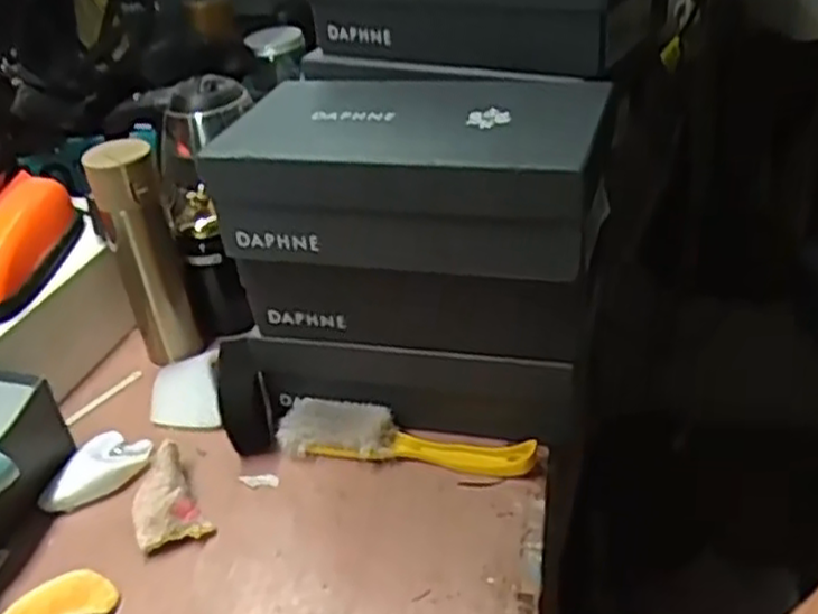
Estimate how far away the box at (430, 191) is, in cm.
70.1
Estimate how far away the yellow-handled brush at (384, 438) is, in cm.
75.7
